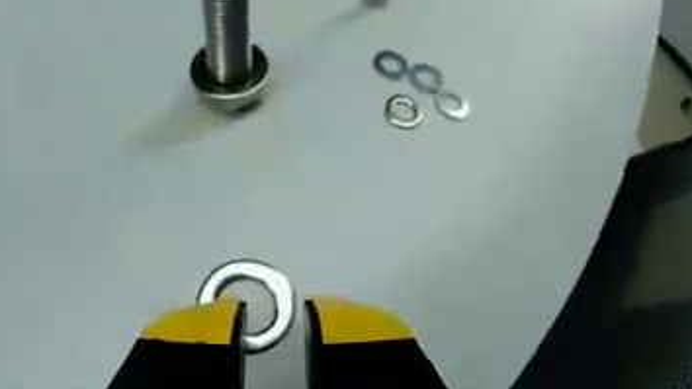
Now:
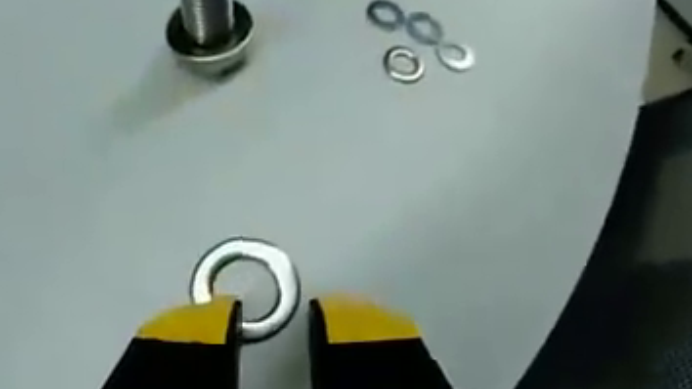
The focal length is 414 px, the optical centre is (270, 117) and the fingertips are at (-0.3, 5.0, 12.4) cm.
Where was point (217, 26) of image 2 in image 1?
[237, 68]
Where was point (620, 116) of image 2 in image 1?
[607, 169]
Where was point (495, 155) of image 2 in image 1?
[485, 199]
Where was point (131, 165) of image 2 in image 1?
[149, 188]
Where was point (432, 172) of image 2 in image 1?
[426, 212]
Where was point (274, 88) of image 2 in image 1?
[286, 128]
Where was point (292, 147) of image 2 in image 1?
[298, 182]
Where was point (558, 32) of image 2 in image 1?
[554, 86]
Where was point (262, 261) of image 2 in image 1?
[261, 281]
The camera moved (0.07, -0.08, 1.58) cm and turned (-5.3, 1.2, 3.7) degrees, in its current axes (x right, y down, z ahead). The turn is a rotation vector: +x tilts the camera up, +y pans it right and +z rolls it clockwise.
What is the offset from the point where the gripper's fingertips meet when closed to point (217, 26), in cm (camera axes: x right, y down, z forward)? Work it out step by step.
In image 1: (237, 68)
Lens distortion: small
With the camera's turn undone = (237, 68) rotated by (5.3, -1.2, -3.7) degrees = (223, 31)
Disparity in x = 223 − 217 = 6 px, too small to triangulate
Depth by eye ≈ 15.6 cm
Right of the camera = (x − centre x) × depth ÷ focal length = (217 − 270) × 15.6 ÷ 414 = -2.0 cm
Down from the camera = (y − centre y) × depth ÷ focal length = (26 − 117) × 15.6 ÷ 414 = -3.4 cm
From the fingertips = (right, down, depth) − fingertips = (-2.0, -3.4, 15.6) − (-0.3, 5.0, 12.4) = (-1.7, -8.4, 3.2) cm
Between the fingers? no
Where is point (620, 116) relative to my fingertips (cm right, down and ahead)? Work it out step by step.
In image 1: (607, 169)
Lens distortion: too large to triangulate
Depth by eye ≈ 17.3 cm
Right of the camera ≈ 19.9 cm
Down from the camera ≈ -0.1 cm
From the fingertips = (right, down, depth) − fingertips = (19.9, -0.1, 17.3) − (-0.3, 5.0, 12.4) = (20.2, -5.1, 4.9) cm
Between the fingers? no
